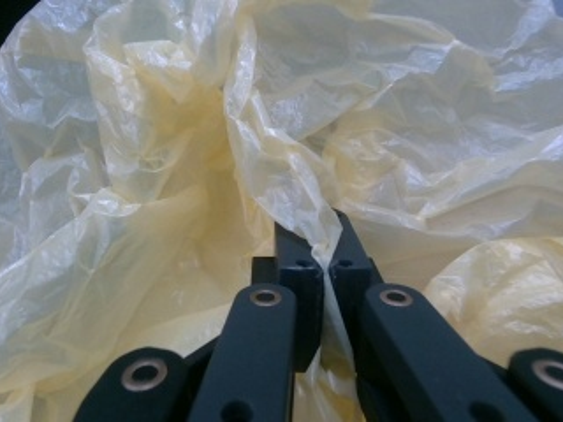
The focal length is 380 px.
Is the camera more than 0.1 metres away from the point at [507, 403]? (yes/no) No.
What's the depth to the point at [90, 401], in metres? 0.052 metres.
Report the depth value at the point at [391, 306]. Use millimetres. 70 millimetres.
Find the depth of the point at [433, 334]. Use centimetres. 6.3 centimetres.
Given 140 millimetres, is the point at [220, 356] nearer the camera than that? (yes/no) Yes.
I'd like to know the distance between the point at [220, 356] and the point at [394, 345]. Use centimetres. 2.7 centimetres.
